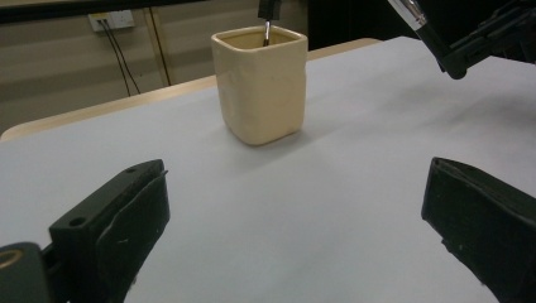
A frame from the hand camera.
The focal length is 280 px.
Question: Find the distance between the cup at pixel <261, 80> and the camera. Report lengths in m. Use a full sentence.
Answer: In this image, the depth of the cup at pixel <261, 80> is roughly 0.259 metres.

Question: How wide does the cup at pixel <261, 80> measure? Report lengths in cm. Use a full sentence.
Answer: A gripper closing on the cup at pixel <261, 80> needs an opening of about 9.5 centimetres.

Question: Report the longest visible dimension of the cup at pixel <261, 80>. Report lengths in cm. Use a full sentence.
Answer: The maximum extent of the cup at pixel <261, 80> is roughly 13.6 centimetres.

